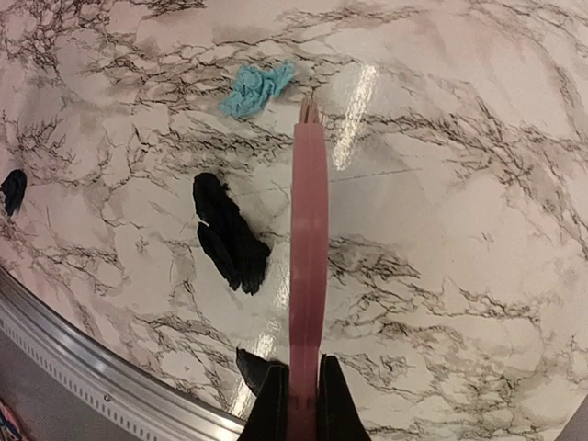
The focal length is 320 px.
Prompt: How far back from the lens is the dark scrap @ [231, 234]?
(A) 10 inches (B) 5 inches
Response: A

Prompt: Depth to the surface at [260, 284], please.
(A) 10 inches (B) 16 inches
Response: A

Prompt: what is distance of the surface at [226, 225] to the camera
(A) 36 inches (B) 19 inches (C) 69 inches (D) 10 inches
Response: D

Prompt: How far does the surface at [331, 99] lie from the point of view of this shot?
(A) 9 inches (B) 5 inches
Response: A

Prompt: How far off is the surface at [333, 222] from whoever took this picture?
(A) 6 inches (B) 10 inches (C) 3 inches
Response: B

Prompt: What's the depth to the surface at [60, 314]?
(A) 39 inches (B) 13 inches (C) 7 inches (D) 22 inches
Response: B

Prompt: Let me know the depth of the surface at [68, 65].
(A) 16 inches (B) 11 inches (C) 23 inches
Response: B

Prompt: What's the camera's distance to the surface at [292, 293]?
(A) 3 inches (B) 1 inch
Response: A

